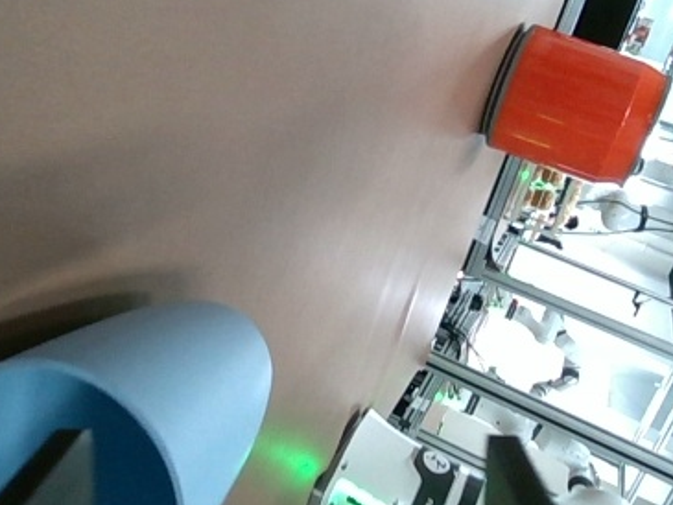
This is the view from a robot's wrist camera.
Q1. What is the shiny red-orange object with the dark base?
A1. It looks like a toaster.

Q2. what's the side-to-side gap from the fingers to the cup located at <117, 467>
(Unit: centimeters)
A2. 6.2 to the left

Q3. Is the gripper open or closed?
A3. It is open.

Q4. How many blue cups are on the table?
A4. There is one blue cup on the table.

